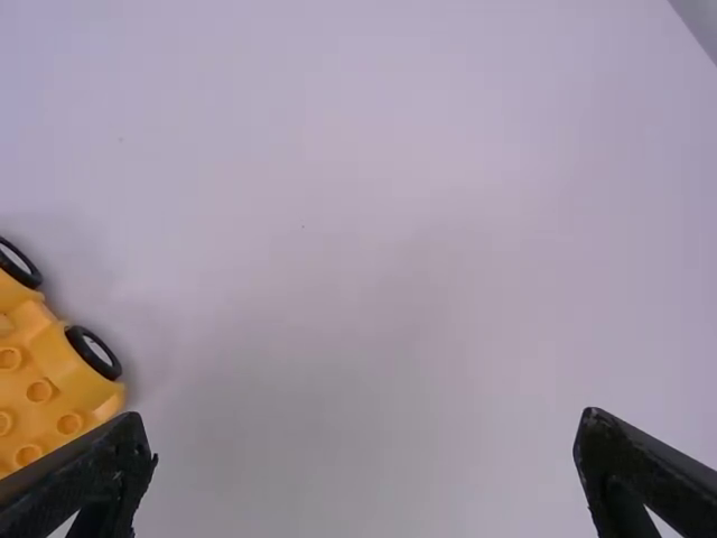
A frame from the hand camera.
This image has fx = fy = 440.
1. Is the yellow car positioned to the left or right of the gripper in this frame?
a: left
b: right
a
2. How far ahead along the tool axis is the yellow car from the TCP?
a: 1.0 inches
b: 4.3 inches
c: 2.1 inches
c
